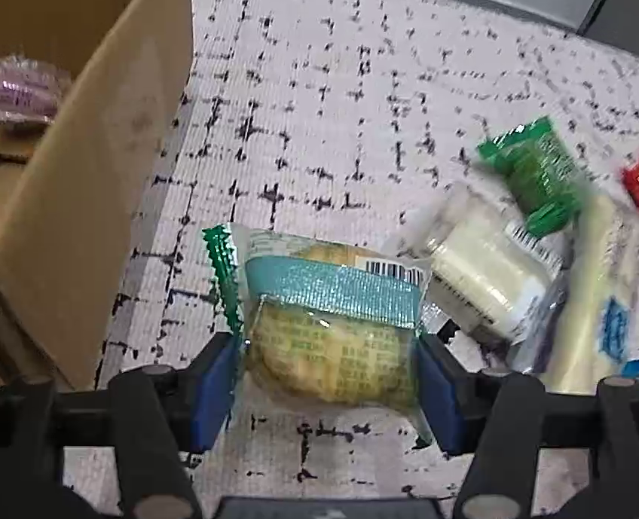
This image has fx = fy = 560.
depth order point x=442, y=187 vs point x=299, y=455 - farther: Point x=442, y=187.
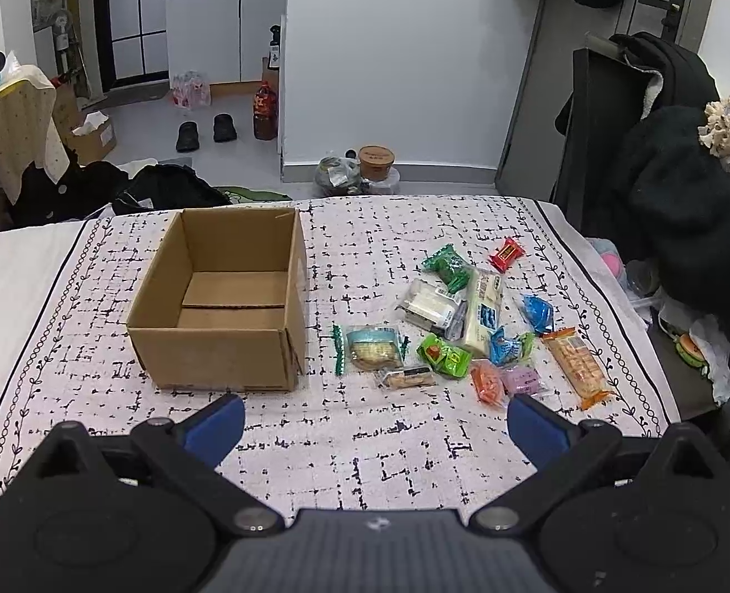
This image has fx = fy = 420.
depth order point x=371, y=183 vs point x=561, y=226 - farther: Point x=371, y=183.
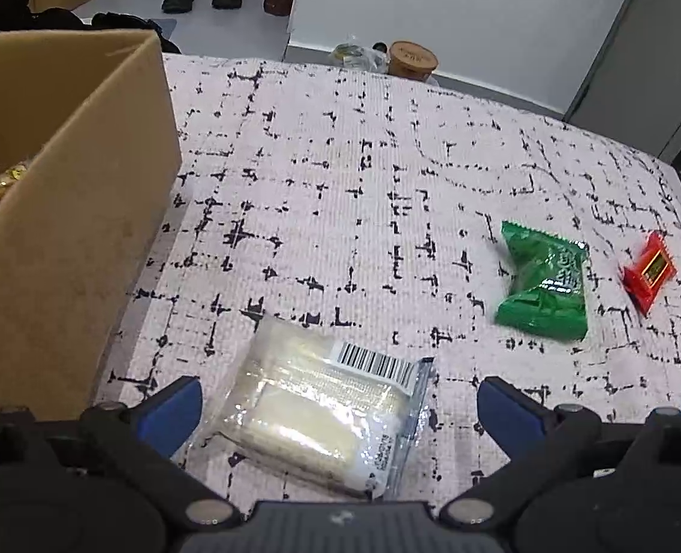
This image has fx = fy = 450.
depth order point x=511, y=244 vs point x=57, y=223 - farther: Point x=511, y=244.
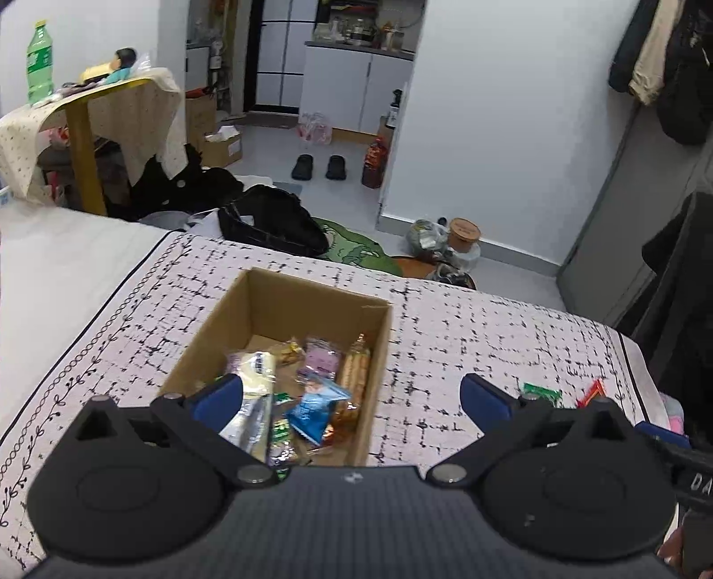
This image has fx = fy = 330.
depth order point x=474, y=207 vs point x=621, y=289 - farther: Point x=474, y=207.
